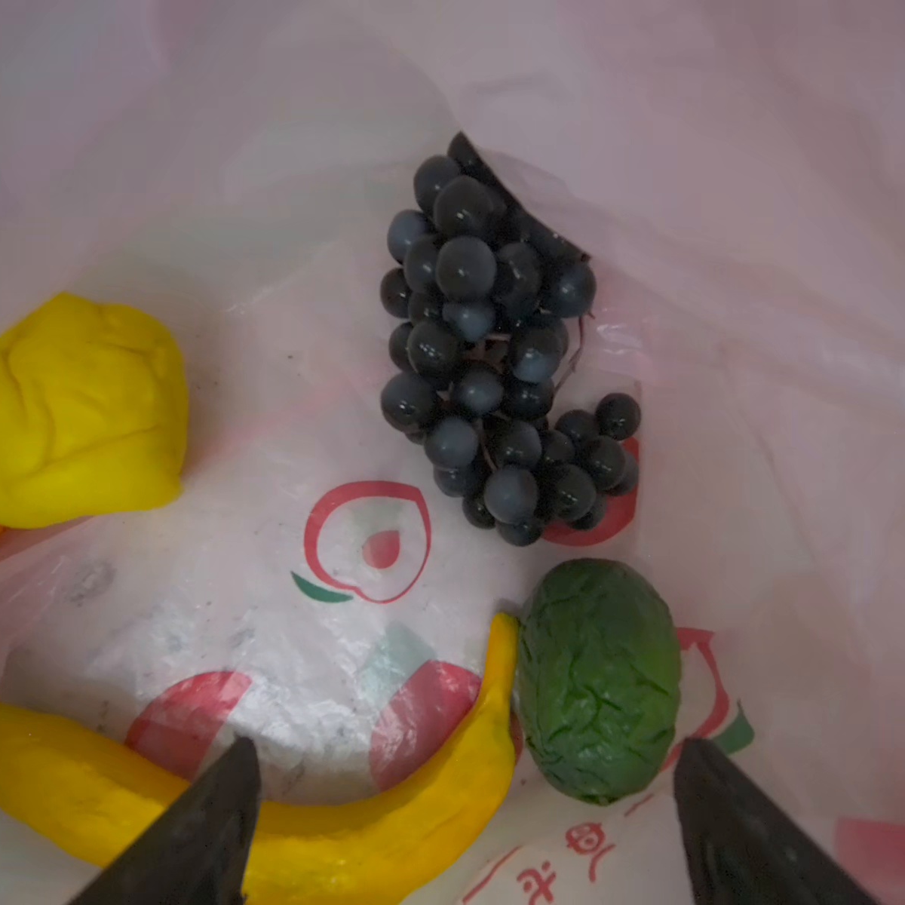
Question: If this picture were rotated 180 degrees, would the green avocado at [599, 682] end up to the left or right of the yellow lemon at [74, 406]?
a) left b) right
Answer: a

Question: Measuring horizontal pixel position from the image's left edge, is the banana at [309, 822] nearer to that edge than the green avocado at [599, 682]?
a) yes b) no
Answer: a

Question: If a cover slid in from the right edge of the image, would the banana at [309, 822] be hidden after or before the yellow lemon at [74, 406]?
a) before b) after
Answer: a

